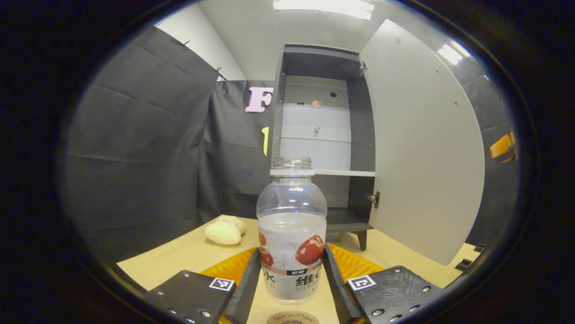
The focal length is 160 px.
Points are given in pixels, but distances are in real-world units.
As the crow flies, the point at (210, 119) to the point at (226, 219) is 116.2 centimeters.
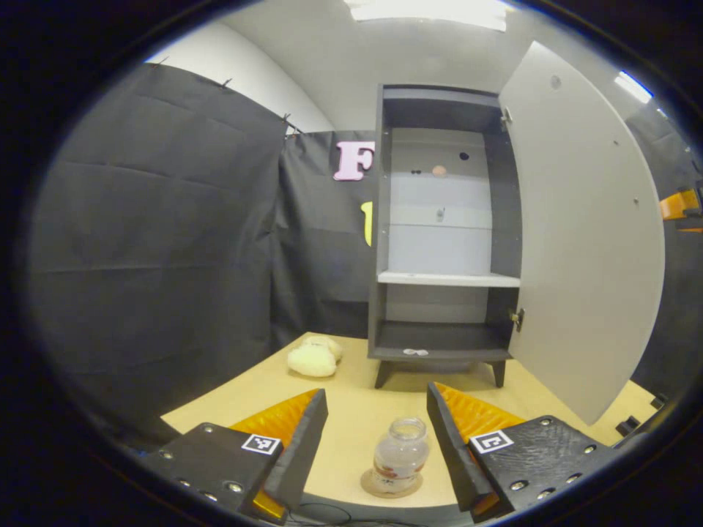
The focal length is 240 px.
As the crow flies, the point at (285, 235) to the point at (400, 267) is 91.0 centimeters.
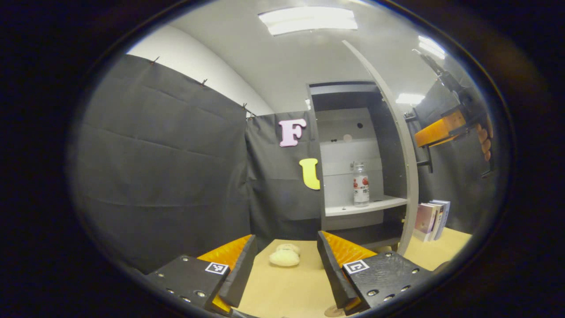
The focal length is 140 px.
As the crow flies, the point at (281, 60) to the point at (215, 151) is 249.6 centimeters.
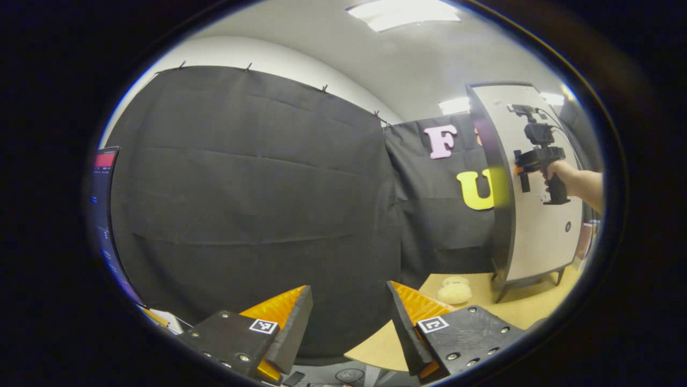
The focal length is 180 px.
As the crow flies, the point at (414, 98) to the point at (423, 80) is 61.3 centimeters.
